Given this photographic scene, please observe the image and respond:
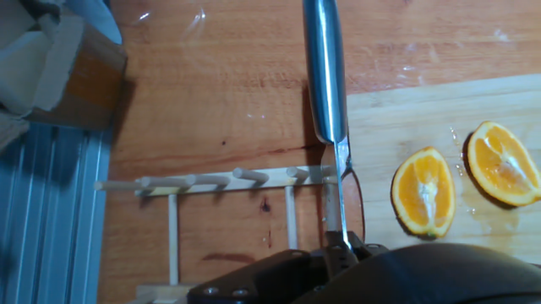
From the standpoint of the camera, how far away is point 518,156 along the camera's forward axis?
1.074 feet

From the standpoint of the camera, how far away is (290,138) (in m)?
0.420

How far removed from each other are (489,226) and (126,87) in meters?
0.421

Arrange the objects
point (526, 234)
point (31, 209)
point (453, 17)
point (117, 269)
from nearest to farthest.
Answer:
point (526, 234) < point (453, 17) < point (117, 269) < point (31, 209)

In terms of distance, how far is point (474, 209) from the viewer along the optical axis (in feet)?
1.188

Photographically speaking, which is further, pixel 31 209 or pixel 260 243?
pixel 31 209

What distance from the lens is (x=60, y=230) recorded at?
45.9 cm

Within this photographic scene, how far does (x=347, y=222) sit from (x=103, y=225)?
28.0cm

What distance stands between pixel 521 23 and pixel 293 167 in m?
0.275

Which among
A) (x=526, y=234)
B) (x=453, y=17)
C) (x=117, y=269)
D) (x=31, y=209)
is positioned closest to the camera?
(x=526, y=234)

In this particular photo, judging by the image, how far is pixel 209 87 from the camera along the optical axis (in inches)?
17.50

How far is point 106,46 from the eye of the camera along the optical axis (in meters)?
0.426

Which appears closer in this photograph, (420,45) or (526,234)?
(526,234)

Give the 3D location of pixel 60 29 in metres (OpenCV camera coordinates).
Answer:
(-0.196, -0.113, 0.349)

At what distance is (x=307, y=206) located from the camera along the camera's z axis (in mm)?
407

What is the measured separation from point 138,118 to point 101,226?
0.134 meters

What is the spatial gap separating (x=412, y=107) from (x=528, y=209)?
14.0 centimetres

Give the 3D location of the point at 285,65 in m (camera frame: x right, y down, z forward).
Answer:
(0.011, -0.100, 0.431)

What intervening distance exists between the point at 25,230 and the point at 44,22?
0.251m

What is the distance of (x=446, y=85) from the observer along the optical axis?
38.1 cm

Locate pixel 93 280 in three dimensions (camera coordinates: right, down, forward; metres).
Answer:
(-0.210, 0.147, 0.442)

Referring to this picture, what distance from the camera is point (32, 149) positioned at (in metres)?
0.480

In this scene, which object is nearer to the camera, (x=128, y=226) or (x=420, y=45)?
(x=420, y=45)
